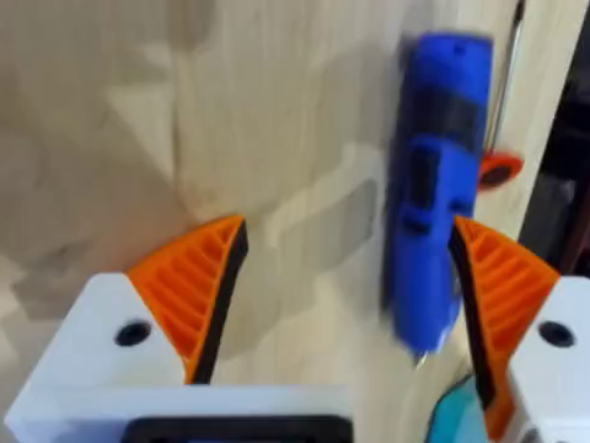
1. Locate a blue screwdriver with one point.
(x=434, y=185)
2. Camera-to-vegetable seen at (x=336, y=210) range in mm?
No vegetable in view, so I can't say.
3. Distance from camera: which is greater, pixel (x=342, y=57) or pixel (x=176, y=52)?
pixel (x=342, y=57)
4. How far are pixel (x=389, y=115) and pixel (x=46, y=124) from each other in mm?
145 millimetres
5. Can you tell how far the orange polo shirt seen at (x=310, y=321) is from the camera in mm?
This photo doesn't show any orange polo shirt.
